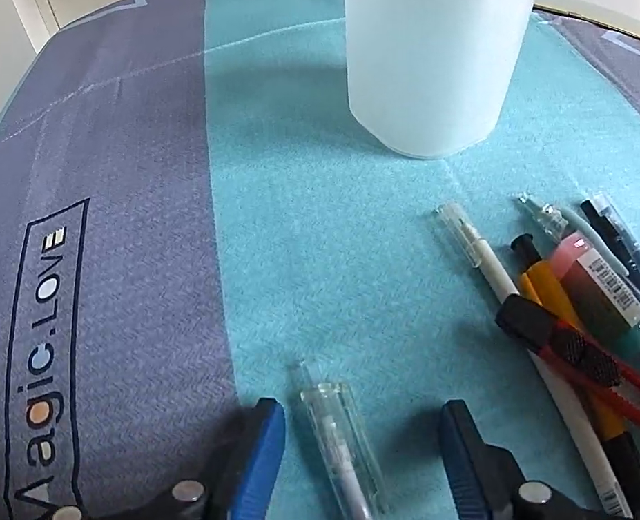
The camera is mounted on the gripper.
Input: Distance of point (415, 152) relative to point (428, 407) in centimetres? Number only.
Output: 10.8
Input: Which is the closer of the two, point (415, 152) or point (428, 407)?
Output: point (428, 407)
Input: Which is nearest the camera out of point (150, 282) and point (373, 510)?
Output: point (373, 510)
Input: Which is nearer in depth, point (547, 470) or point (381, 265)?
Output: point (547, 470)
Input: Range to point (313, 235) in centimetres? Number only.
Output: 16.0
